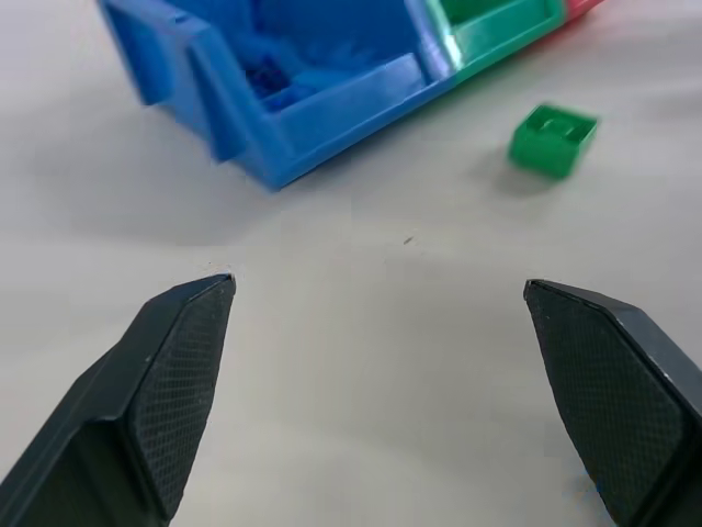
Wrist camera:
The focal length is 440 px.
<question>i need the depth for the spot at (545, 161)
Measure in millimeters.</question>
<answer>209 mm</answer>
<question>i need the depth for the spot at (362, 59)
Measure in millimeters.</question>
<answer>240 mm</answer>
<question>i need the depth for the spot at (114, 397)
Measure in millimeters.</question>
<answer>58 mm</answer>
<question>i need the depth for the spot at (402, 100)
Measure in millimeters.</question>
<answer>212 mm</answer>
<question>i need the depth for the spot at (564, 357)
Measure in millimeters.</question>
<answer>85 mm</answer>
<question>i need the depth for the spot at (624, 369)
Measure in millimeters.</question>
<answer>67 mm</answer>
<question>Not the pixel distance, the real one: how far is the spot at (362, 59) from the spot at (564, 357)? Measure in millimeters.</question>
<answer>207 mm</answer>
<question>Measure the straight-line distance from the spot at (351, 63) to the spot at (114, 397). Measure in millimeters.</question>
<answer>228 mm</answer>
